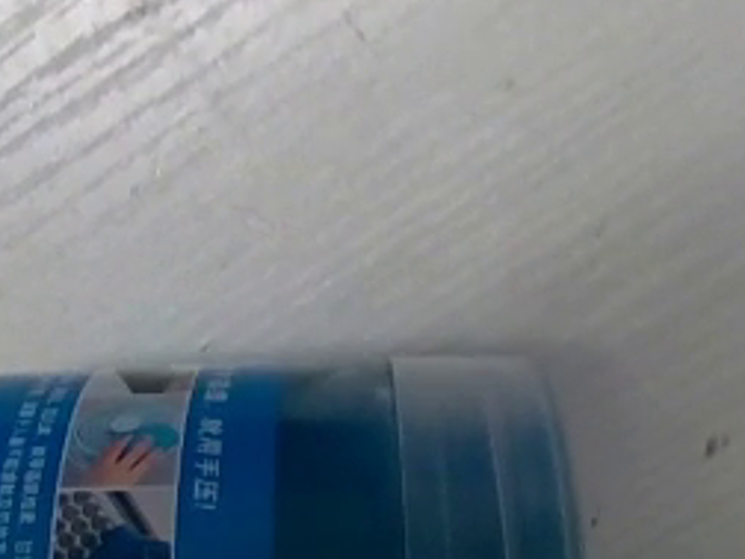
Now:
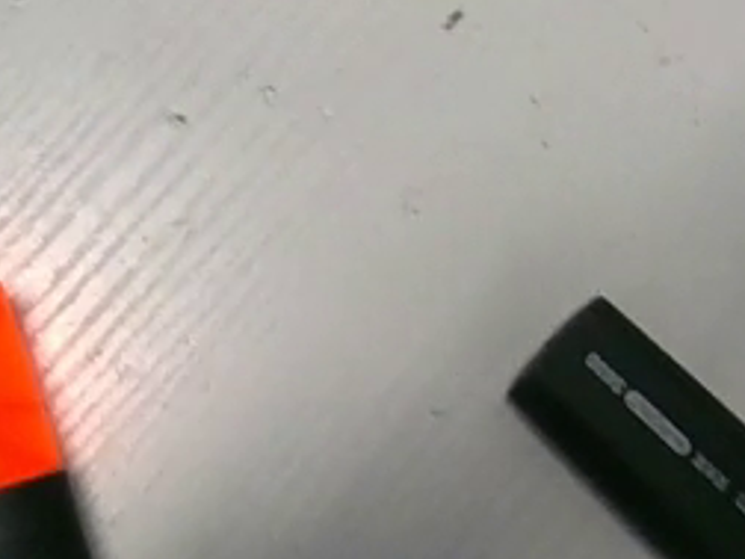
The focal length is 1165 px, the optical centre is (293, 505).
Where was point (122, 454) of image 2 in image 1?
out of view
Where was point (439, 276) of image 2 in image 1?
out of view
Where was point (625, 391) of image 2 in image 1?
out of view
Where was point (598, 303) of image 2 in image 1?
out of view
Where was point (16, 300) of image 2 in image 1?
out of view
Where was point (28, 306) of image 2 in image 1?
out of view
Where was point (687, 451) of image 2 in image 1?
out of view
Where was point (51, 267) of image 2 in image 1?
out of view
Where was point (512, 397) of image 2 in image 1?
out of view
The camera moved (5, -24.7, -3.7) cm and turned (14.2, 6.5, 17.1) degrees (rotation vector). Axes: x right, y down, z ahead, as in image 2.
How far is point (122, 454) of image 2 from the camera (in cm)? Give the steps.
Same point in image 1: out of view, so can't triangulate
Estimated depth ≈ 19.9 cm
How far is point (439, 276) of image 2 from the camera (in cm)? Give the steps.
Same point in image 1: out of view, so can't triangulate
Estimated depth ≈ 20.4 cm
